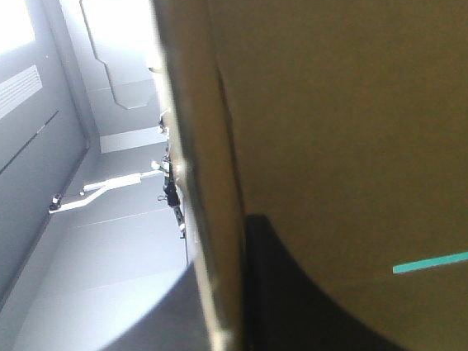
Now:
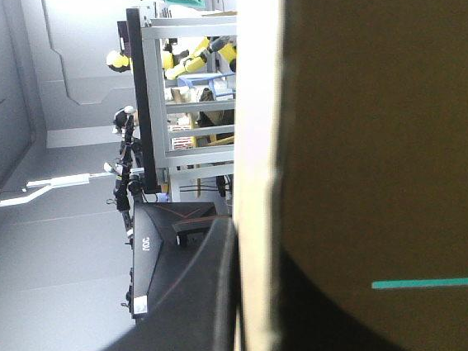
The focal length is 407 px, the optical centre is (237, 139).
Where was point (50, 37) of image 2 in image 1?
[94, 48]
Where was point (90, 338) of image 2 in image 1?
hidden
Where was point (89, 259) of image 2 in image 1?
[147, 256]
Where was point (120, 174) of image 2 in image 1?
[167, 171]
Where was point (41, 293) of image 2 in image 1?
[105, 290]
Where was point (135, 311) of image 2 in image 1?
hidden
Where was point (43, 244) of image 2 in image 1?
[103, 244]
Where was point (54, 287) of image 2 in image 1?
[116, 284]
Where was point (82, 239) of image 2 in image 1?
[138, 237]
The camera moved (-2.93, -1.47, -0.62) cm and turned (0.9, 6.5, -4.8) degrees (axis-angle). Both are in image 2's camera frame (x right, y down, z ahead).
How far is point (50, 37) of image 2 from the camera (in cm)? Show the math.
Match in image 1: (94, 48)
Lens distortion: small
Without the rotation = (94, 48) rotated by (-0.9, -6.5, 4.8) degrees = (49, 36)
Shift in x = 49 - 50 = -1 px, too small to triangulate
Estimated depth ≈ 492.7 cm
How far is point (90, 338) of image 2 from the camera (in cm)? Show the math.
Match in image 1: hidden, so can't triangulate
Estimated depth ≈ 255.5 cm
